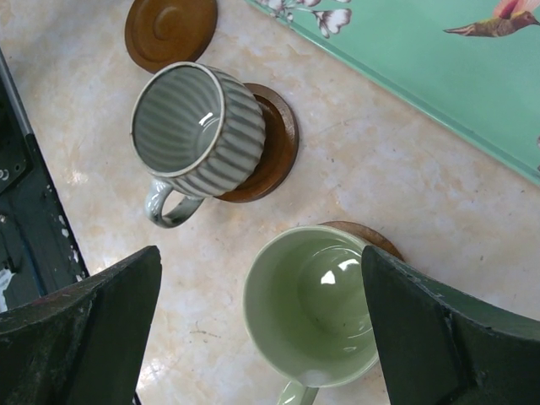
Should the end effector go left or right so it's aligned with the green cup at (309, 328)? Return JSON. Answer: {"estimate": "right"}
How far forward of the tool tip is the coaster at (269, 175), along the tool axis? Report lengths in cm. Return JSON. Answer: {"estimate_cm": 14}
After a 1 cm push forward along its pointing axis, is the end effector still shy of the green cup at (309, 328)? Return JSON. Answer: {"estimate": true}
